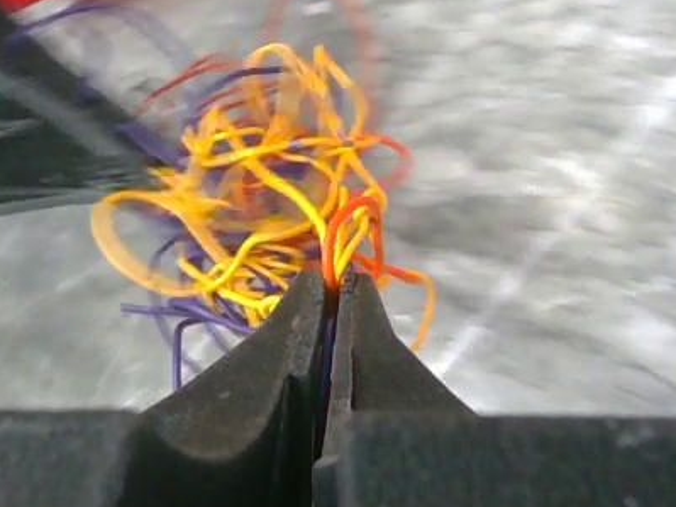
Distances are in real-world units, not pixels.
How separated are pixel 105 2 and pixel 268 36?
10.9 cm

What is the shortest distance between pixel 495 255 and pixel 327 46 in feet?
0.376

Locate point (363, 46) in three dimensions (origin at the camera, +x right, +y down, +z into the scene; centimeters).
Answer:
(1.1, -8.5, 29.7)

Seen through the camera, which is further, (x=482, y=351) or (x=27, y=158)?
(x=482, y=351)

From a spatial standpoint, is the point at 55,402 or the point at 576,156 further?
the point at 55,402

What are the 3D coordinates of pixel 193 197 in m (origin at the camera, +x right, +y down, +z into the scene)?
(-0.042, -0.017, 0.215)

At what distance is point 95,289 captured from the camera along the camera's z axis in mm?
359

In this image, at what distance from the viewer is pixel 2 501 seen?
3.2 centimetres

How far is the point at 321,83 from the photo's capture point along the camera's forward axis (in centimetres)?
29.6

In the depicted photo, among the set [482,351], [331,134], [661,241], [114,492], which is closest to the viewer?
[114,492]

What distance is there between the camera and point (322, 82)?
0.980 feet

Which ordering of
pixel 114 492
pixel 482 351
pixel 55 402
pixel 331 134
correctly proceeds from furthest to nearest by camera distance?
1. pixel 55 402
2. pixel 331 134
3. pixel 482 351
4. pixel 114 492

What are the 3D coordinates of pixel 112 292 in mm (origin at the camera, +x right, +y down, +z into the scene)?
(-106, 18, 354)

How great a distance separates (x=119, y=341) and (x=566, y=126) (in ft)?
0.729

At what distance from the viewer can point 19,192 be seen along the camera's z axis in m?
0.219

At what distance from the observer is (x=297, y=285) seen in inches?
5.22

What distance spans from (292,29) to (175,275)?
0.395ft

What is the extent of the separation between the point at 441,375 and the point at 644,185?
98 mm

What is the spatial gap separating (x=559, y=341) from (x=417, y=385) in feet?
0.577

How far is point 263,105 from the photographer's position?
314 mm

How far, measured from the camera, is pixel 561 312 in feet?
0.822

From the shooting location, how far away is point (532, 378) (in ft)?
0.834

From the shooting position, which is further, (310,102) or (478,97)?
(310,102)
